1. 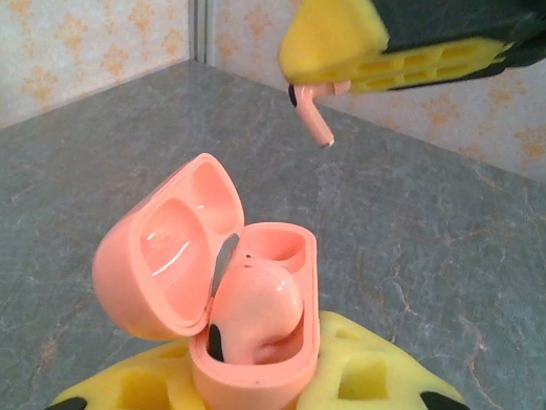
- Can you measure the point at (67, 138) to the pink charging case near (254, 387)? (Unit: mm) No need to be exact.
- About 571 mm
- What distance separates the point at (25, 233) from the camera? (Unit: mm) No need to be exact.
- About 403 mm
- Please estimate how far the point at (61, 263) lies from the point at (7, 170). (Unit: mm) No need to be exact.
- About 184 mm
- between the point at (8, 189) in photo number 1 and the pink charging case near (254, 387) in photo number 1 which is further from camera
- The point at (8, 189) in photo number 1
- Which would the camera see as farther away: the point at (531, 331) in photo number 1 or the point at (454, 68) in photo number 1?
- The point at (531, 331) in photo number 1
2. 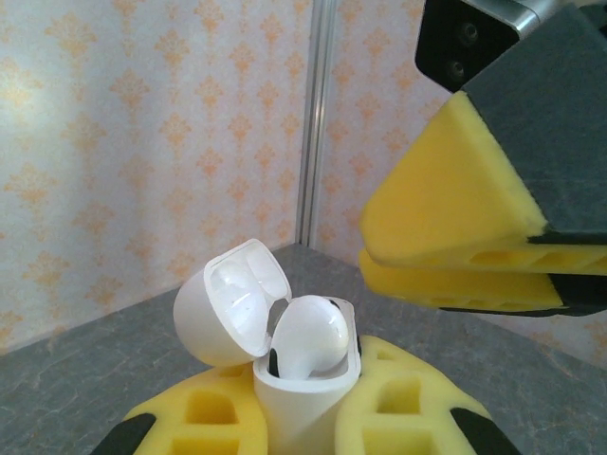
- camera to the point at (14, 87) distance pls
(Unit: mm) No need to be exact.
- About 447 mm
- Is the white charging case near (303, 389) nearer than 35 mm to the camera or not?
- Nope
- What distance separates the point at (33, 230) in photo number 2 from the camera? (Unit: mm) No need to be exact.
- About 502 mm
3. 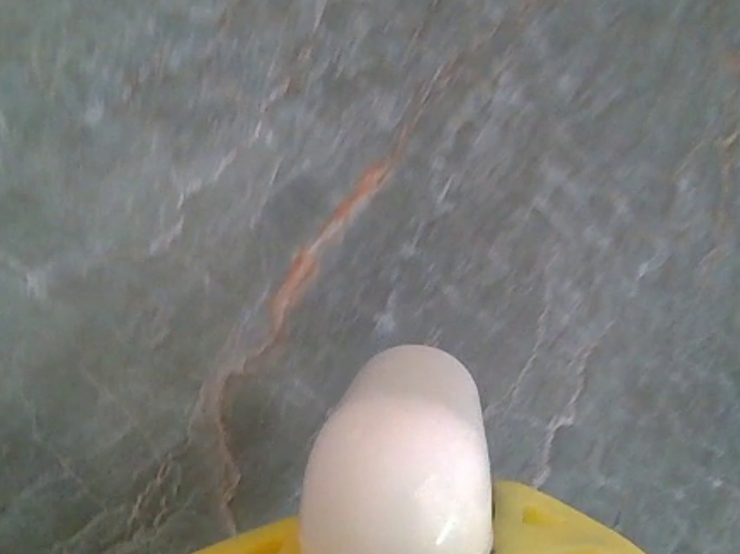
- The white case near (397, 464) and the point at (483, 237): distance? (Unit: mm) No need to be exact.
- About 124 mm
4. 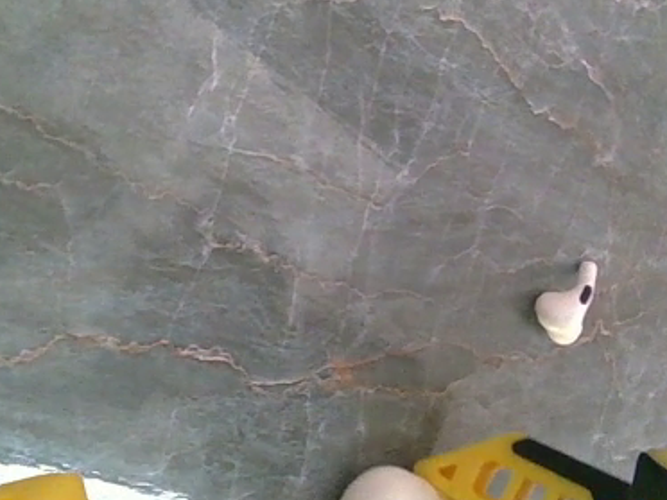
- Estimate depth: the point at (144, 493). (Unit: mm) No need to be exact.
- About 168 mm
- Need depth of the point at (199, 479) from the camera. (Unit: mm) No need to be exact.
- About 177 mm
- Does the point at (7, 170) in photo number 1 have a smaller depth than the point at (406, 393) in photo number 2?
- Nope
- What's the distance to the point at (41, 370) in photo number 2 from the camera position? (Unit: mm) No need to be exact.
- About 478 mm
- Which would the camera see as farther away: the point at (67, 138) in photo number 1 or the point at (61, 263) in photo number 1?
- The point at (67, 138) in photo number 1
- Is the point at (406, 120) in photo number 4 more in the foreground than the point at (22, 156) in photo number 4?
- Nope
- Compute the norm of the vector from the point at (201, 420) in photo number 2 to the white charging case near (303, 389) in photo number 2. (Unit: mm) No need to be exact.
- About 22 mm
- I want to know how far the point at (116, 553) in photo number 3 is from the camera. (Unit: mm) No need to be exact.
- About 127 mm
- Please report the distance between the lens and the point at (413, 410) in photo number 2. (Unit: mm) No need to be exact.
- About 70 mm
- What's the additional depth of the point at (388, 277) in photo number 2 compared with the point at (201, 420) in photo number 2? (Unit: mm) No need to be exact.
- About 51 mm
